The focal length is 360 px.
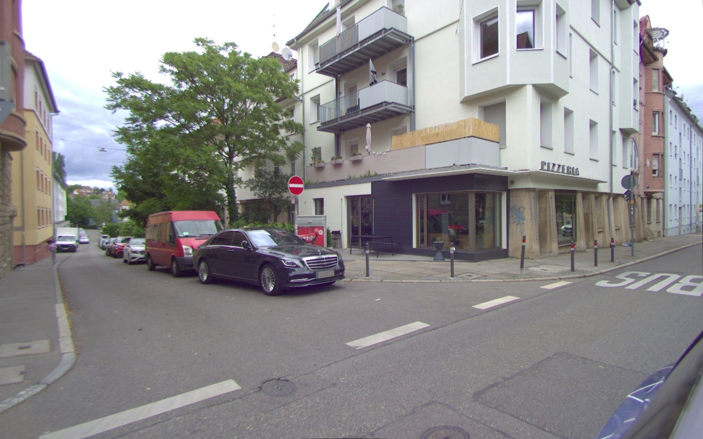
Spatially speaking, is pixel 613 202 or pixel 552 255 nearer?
pixel 552 255

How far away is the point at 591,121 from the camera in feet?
56.4

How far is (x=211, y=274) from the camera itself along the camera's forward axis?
9.97 meters

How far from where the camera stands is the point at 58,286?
10.8 meters

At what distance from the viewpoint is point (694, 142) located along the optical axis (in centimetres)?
4148

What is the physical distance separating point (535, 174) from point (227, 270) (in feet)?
36.2

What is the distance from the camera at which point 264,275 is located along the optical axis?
813cm

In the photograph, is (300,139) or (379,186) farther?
(300,139)

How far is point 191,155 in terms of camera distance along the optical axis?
17571mm

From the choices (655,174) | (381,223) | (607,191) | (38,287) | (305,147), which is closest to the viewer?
(38,287)

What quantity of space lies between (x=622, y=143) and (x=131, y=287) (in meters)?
24.7

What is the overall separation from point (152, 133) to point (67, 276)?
8.70m

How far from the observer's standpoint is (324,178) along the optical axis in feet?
63.3

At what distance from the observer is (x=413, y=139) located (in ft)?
47.9

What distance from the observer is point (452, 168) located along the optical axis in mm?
12274

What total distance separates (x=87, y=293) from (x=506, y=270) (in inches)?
446

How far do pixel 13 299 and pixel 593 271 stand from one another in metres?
15.0

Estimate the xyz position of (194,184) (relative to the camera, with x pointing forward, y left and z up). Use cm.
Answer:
(1897, 794, 155)

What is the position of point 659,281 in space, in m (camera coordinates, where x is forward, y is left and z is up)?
(8.89, -7.64, -1.56)

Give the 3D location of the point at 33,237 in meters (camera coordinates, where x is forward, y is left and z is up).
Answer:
(25.94, 22.37, -1.53)

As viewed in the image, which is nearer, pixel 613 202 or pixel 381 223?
pixel 381 223

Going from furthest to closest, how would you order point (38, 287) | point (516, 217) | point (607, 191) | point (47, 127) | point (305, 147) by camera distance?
point (47, 127) > point (305, 147) > point (607, 191) > point (516, 217) > point (38, 287)

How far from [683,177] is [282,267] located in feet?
150
